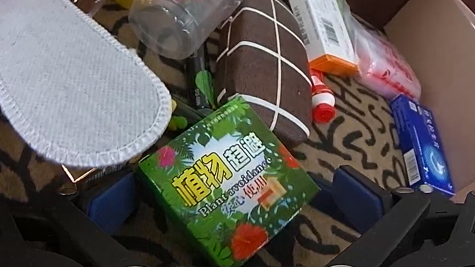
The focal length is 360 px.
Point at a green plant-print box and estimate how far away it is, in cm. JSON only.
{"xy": [227, 177], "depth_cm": 13.6}
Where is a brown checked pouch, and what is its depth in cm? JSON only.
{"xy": [261, 64], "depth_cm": 20.3}
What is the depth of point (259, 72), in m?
0.198
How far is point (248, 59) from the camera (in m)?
0.203
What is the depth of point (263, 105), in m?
0.183
